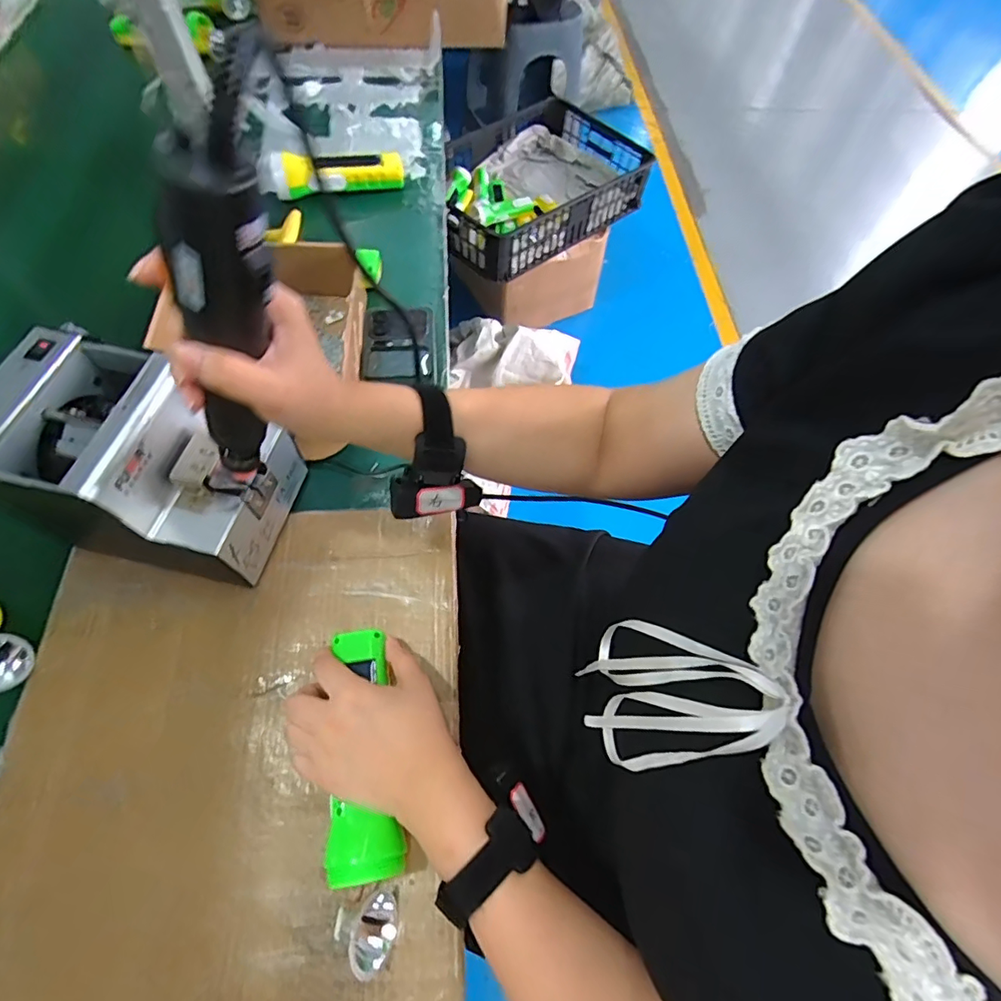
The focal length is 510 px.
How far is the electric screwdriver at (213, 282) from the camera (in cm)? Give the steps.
Opposite edges: (187, 140), (242, 475)
True size across the view ≈ 19.6 cm
Size in pixels = √((242 − 187)² + (475 − 140)²) = 339 px
Distance from the camera = focal length × true size / size in pixels = 510 × 19.6 / 339 = 29.5 cm
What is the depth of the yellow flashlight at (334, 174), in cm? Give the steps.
Opposite edges: (262, 176), (406, 176)
True size across the view ≈ 19.2 cm
Size in pixels = 406 − 262 = 144 px
Distance from the camera = focal length × true size / size in pixels = 510 × 19.2 / 144 = 68.0 cm
